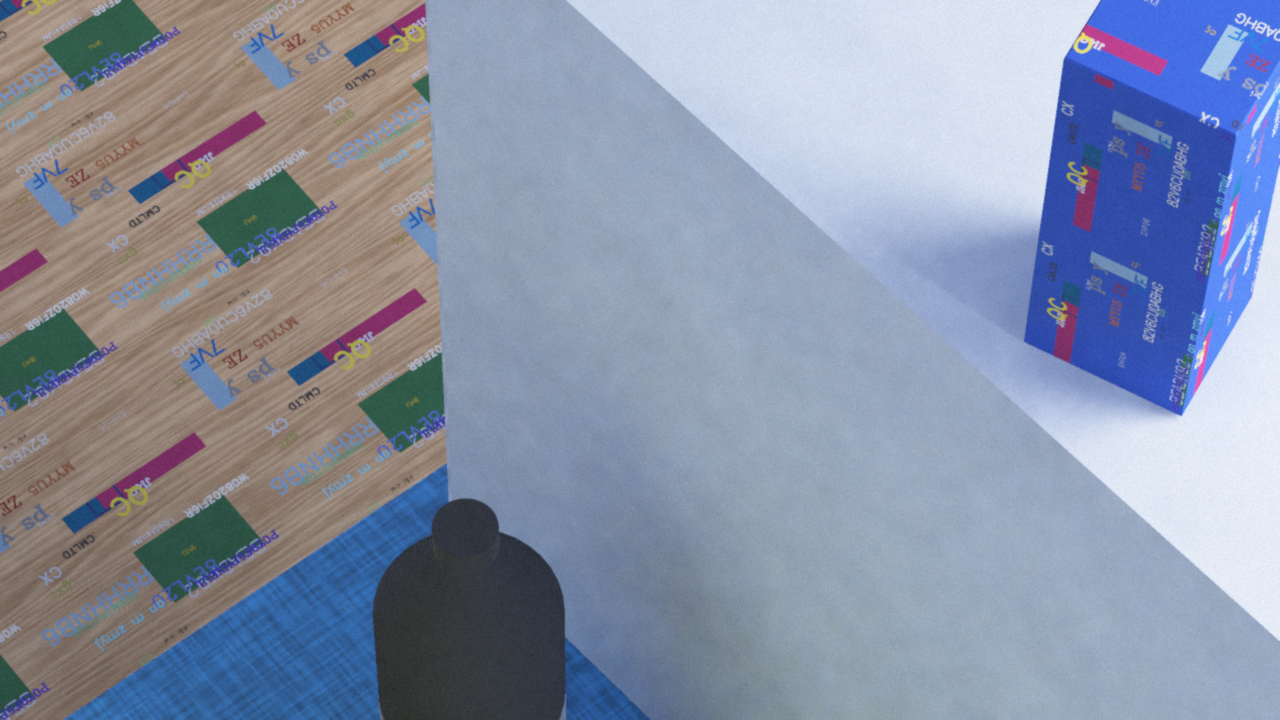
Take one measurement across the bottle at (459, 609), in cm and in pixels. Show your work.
Actual span ≈ 8.7 cm
Endpoints: (373, 609), (564, 609)
Apparent span = 564 − 373 = 191 px
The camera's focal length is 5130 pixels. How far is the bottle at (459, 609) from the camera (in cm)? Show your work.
Distance from the camera = focal length × actual span ÷ apparent span = 5130 × 8.7 ÷ 191 = 233.7 cm
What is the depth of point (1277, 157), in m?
1.952
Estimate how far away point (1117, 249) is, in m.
1.947
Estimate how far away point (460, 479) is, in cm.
258.1
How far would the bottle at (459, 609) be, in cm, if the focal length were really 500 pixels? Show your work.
Distance from the camera = focal length × actual span ÷ apparent span = 500 × 8.7 ÷ 191 = 22.8 cm
